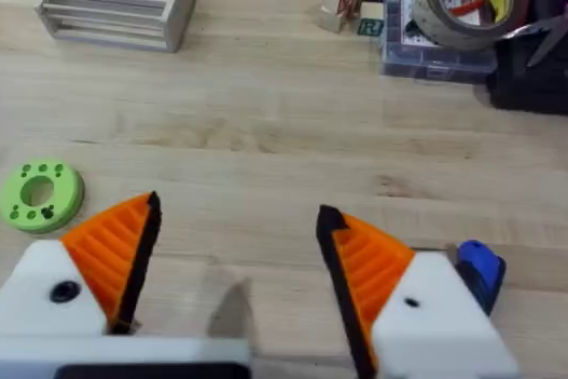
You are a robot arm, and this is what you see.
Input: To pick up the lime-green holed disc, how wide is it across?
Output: 9.0 centimeters
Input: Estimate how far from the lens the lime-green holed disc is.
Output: 42.7 centimeters
